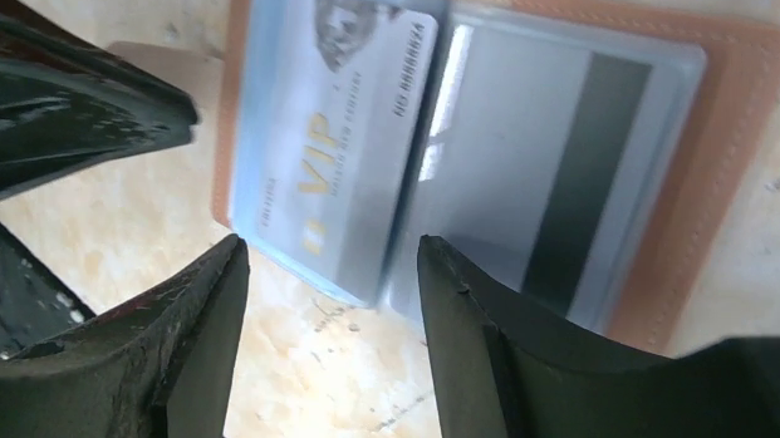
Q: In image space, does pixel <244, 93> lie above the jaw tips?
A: Yes.
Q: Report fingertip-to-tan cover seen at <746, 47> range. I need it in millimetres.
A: 105 mm.
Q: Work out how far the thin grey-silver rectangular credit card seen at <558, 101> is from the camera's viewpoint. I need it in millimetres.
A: 128 mm.
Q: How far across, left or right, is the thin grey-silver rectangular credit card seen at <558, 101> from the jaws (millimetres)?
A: Right by 53 mm.
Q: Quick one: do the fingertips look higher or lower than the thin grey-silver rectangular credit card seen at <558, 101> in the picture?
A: Lower.
